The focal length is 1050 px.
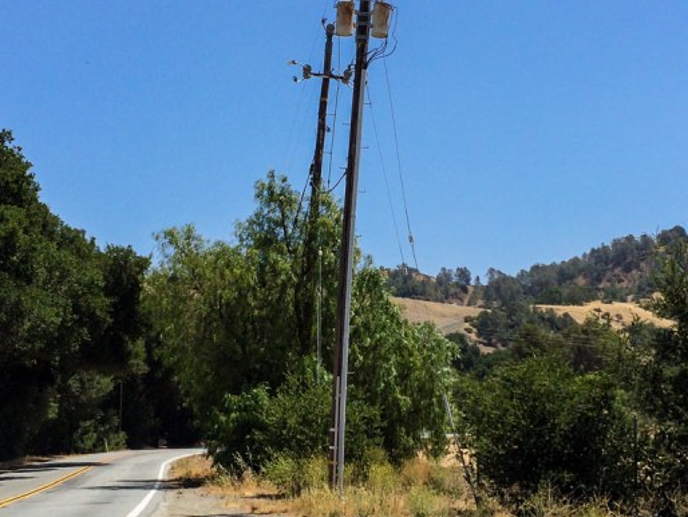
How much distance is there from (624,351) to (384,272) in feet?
38.2

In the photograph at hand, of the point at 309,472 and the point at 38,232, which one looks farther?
the point at 38,232

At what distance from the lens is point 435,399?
30.8 meters

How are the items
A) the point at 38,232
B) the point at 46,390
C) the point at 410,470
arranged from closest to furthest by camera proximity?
the point at 410,470
the point at 38,232
the point at 46,390

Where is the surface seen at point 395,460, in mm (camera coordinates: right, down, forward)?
(1418, 5521, 29002)

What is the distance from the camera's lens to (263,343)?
1193 inches

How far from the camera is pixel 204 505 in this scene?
76.2 ft

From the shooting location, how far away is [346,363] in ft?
69.2

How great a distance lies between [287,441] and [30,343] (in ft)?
49.5

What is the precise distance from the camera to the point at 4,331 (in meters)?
33.6

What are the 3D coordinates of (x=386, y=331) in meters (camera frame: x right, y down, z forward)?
(1.16, 2.00, 28.89)

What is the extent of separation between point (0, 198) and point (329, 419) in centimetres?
2241

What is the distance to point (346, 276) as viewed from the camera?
71.7 feet

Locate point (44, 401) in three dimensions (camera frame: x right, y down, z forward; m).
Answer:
(-15.14, 7.21, 53.59)

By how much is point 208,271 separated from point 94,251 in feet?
60.2

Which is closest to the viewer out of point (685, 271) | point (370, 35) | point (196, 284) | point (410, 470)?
point (685, 271)

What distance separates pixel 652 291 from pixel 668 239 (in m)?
1.03

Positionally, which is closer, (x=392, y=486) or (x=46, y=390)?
(x=392, y=486)

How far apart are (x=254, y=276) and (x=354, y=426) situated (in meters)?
7.14

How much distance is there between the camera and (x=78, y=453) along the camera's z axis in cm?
7061

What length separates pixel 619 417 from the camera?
18.9 m

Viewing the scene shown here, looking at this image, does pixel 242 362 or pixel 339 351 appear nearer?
pixel 339 351

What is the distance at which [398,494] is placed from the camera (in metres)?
20.7
